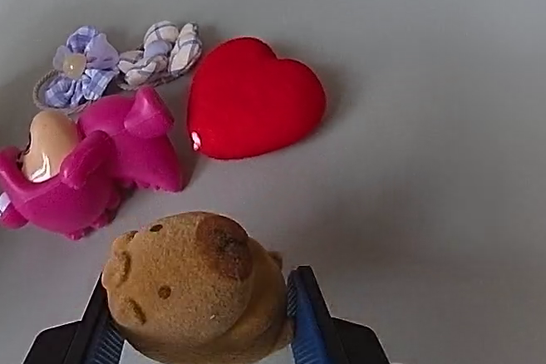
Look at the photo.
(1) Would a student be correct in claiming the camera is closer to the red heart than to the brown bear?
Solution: no
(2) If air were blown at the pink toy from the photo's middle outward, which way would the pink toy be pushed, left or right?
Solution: left
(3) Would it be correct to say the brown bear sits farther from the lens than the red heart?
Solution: no
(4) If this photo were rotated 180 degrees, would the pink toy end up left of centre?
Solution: no
